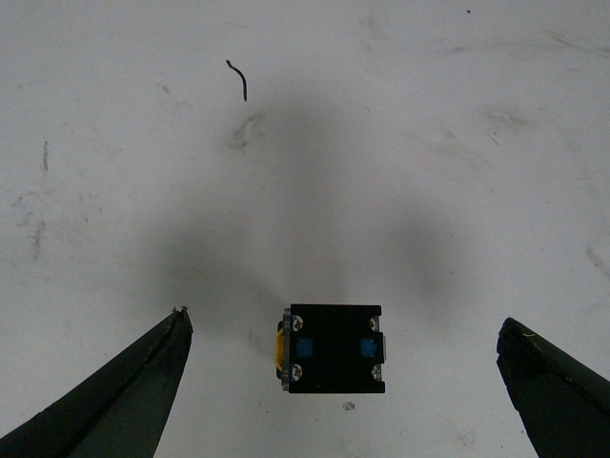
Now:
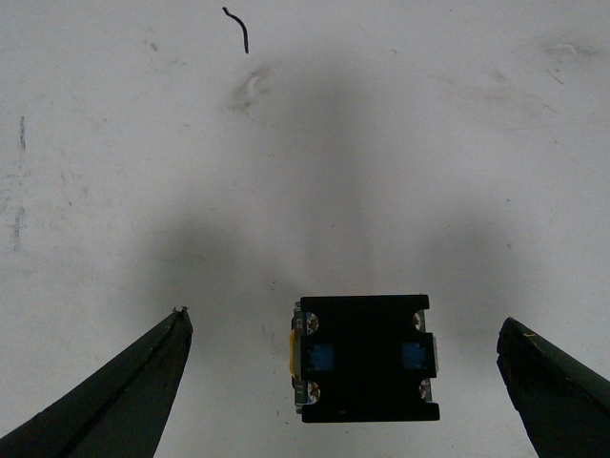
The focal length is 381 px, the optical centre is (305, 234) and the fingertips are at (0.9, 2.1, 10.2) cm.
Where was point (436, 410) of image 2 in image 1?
[382, 386]
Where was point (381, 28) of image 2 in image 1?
[358, 88]
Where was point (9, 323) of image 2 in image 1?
[27, 322]
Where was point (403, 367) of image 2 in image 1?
[361, 356]
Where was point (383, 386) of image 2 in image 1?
[347, 369]
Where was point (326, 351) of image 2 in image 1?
[307, 343]
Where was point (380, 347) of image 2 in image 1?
[346, 341]
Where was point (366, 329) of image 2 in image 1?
[337, 328]
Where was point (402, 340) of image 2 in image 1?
[361, 337]
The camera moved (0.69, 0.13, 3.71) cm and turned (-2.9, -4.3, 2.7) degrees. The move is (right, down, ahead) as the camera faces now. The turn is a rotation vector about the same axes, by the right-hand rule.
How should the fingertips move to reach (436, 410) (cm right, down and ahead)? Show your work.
Match in image 1: (382, 386)
Lens distortion: small
Corrected for the turn = (382, 386) rotated by (2.9, 4.3, -2.7) degrees = (417, 362)
Disparity in y = 362 − 410 = -48 px
Pixels from centre = 362 − 234 = 128 px
Depth = (focal length × move down − pixels from centre × move ahead) ÷ disparity = (381 × 0.13 − 128 × 3.71) ÷ (-48) = (49.53 − 474.88) ÷ (-48) = -425.35 ÷ (-48) = 8.9 cm
Right of the camera = (x − centre x) × depth ÷ focal length = (436 − 305) × 8.9 ÷ 381 = 3.1 cm
Down from the camera = (y − centre y) × depth ÷ focal length = (410 − 234) × 8.9 ÷ 381 = 4.1 cm
From the fingertips = (right, down, depth) − fingertips = (3.1, 4.1, 8.9) − (0.9, 2.1, 10.2) = (2.2, 2.0, -1.3) cm
Between the fingers? maybe
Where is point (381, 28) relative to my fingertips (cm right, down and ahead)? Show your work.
Match in image 1: (358, 88)
Lens distortion: small
Corrected for the turn = (358, 88) rotated by (2.9, 4.3, -2.7) degrees = (381, 60)
Disparity in y = 60 − 28 = 32 px
Pixels from centre = 60 − 234 = -174 px
Depth = (focal length × move down − pixels from centre × move ahead) ÷ disparity = (381 × 0.13 − (-174) × 3.71) ÷ 32 = (49.53 − (-645.54)) ÷ 32 = 695.07 ÷ 32 = 21.7 cm
Right of the camera = (x − centre x) × depth ÷ focal length = (381 − 305) × 21.7 ÷ 381 = 4.3 cm
Down from the camera = (y − centre y) × depth ÷ focal length = (28 − 234) × 21.7 ÷ 381 = -11.7 cm
From the fingertips = (right, down, depth) − fingertips = (4.3, -11.7, 21.7) − (0.9, 2.1, 10.2) = (3.4, -13.8, 11.5) cm
Between the fingers? no
